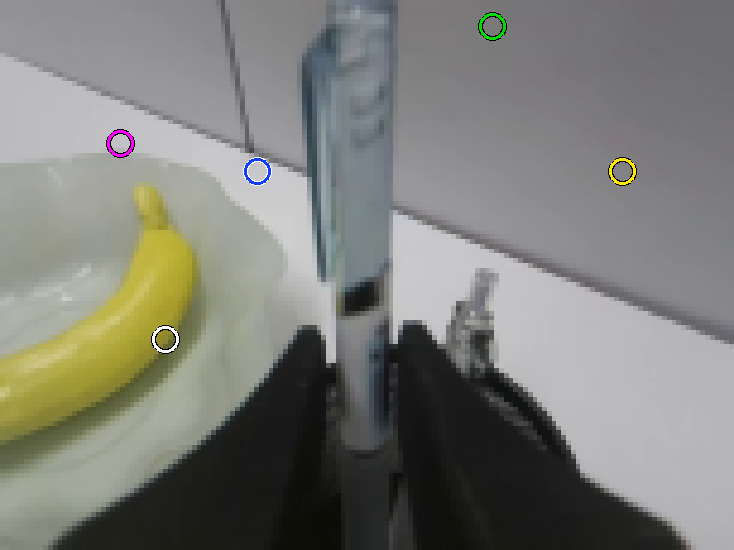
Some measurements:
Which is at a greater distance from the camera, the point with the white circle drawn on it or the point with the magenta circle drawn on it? The point with the magenta circle drawn on it.
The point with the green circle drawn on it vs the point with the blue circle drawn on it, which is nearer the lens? The point with the green circle drawn on it.
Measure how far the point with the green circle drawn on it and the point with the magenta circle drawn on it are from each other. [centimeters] About 26.2 cm.
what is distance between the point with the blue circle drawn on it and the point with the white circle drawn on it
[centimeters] About 14.3 cm.
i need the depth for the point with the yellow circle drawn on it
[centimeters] About 24.2 cm.
